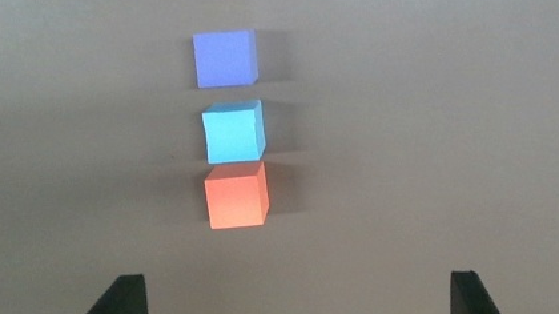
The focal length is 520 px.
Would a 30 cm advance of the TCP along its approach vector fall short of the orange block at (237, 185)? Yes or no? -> yes
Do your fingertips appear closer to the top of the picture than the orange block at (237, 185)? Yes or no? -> no
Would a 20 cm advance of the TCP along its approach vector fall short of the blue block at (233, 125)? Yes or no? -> yes
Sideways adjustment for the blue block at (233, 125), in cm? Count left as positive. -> 9.9
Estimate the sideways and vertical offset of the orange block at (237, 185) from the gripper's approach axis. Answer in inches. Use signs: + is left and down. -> (3.8, 3.8)
